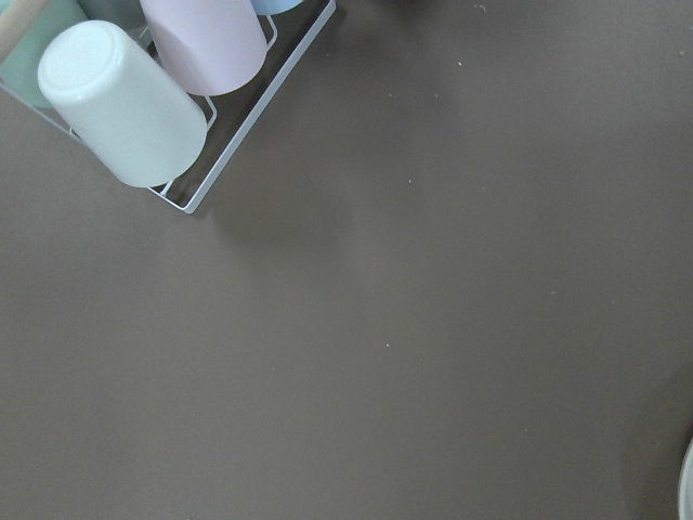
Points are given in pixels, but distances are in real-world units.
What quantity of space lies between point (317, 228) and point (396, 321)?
3.54 inches

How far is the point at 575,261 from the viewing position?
1.163 feet

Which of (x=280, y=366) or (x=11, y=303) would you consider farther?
(x=11, y=303)

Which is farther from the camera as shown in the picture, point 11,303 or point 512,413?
point 11,303

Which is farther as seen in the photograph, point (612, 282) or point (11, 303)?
point (11, 303)

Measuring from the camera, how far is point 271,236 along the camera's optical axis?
377 mm

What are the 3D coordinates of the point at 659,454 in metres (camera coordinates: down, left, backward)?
(0.126, -0.205, -0.328)

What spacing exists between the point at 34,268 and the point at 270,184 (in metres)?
0.194

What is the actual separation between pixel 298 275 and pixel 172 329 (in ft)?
0.331

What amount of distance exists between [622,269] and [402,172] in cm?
16.9

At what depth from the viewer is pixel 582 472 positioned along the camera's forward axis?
33.0 centimetres

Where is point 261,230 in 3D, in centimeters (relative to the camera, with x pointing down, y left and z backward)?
(-2.5, 6.4, -37.8)

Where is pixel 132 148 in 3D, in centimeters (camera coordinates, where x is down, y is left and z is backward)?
(-6.3, 11.8, -27.7)

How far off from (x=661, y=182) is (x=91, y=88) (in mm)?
367

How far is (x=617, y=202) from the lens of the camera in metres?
0.359

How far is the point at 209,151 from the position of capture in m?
0.390

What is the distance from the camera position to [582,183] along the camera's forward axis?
14.30 inches

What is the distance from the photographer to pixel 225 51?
11.55 inches

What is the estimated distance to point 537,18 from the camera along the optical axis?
0.388 metres

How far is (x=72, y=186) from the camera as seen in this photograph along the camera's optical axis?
0.398 metres

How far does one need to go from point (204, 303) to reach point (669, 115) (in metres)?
0.368
